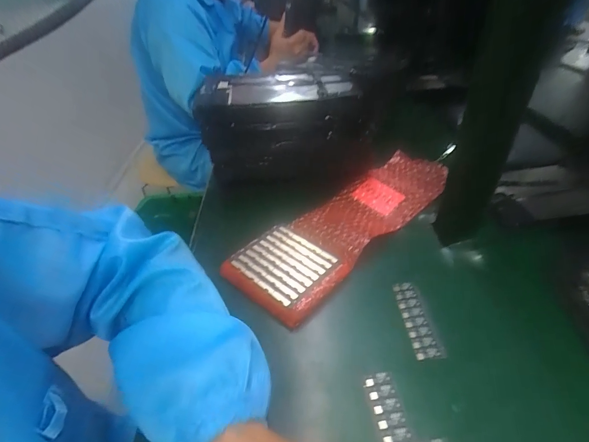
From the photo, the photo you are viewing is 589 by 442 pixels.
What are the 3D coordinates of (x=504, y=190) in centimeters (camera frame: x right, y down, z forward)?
(32.6, -4.8, 51.0)

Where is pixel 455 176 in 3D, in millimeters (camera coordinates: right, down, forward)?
(203, -57, 416)

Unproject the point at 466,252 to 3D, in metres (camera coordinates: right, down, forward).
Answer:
(0.219, 0.040, 0.419)

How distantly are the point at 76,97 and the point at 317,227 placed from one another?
0.938 metres

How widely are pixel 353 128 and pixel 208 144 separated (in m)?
0.221

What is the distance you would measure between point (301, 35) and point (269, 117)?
54.1 cm

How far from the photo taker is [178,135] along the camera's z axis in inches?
40.63

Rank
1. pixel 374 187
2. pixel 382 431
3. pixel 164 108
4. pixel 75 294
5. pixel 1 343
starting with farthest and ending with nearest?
pixel 164 108
pixel 374 187
pixel 382 431
pixel 75 294
pixel 1 343

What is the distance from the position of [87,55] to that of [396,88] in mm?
853

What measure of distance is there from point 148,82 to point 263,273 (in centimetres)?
80.3

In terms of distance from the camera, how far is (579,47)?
1.234 m

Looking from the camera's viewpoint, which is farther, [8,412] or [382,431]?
[382,431]

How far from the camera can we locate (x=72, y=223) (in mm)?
260

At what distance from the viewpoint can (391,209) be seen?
0.508 meters

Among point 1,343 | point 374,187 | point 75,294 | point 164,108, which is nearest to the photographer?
point 1,343

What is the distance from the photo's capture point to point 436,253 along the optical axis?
1.394ft

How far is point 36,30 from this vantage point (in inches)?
9.97

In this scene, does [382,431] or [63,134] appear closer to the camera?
[382,431]

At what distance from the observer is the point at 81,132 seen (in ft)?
3.387

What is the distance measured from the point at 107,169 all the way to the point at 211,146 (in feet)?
2.541

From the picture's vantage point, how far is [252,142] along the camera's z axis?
49.2cm

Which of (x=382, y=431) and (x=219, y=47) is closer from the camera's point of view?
(x=382, y=431)

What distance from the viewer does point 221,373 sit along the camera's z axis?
0.676ft
